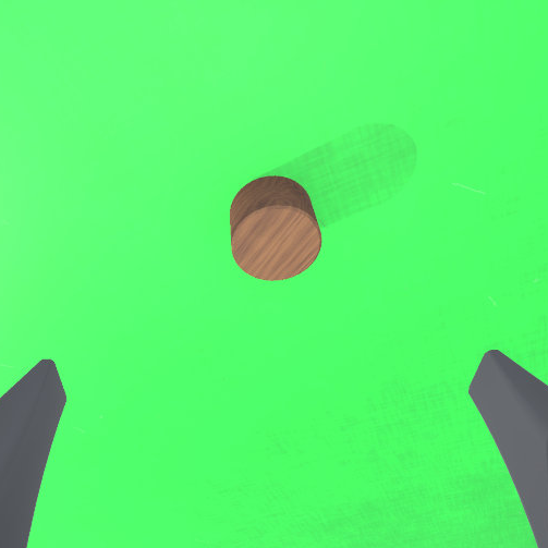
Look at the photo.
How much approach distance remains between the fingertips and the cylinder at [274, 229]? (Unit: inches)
Approx. 3.7in.
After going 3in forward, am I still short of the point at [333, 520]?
yes
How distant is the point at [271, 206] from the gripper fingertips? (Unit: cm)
About 9.5cm straight-line.
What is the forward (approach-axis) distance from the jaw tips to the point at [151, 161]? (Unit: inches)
The point at [151, 161]: 4.8in.
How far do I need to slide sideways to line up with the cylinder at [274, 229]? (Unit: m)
It's 0.011m right.
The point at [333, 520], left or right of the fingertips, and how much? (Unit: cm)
Looks like 9.3cm right.
